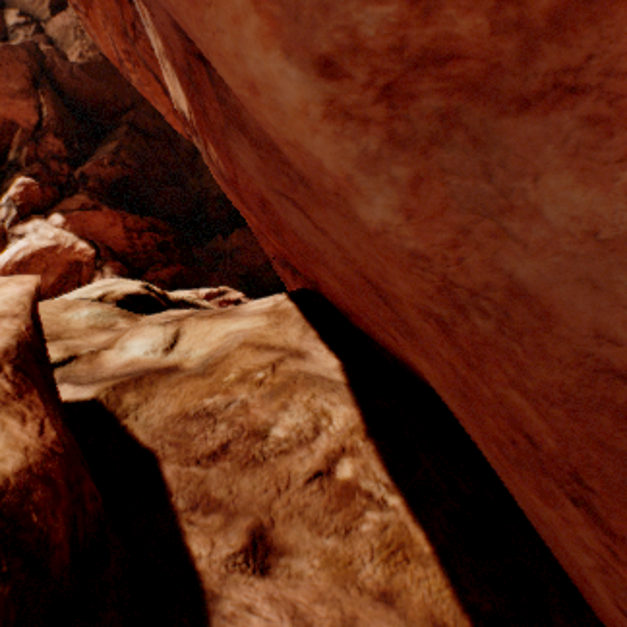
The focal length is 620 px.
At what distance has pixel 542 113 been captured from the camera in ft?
10.1

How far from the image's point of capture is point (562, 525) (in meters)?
4.47

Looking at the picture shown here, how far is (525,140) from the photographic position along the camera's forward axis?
321 centimetres

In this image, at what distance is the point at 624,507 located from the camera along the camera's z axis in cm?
378

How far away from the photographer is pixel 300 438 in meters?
6.40

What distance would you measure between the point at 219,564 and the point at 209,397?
1.72 metres

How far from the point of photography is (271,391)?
672 centimetres

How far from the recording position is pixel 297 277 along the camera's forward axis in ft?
29.1

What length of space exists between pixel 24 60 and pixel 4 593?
21.9 meters

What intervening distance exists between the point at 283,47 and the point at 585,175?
1.59 meters

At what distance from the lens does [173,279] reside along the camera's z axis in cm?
2073

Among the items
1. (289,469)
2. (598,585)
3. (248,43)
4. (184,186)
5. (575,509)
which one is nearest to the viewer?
(248,43)

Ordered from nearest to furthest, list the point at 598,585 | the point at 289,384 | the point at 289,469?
the point at 598,585 → the point at 289,469 → the point at 289,384

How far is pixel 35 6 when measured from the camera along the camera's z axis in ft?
95.2

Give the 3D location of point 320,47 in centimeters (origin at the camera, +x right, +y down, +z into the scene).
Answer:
(2, -137, 315)

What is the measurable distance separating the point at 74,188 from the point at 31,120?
276cm

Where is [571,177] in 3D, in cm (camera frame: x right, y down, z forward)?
(119, -66, 318)

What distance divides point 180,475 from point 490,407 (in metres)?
3.08

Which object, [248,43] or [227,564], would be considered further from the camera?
[227,564]

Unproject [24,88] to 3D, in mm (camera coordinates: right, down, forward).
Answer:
(-10156, -7933, 19809)

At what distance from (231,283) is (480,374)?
19.0m

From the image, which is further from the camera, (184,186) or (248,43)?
(184,186)

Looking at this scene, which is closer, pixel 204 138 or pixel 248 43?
pixel 248 43
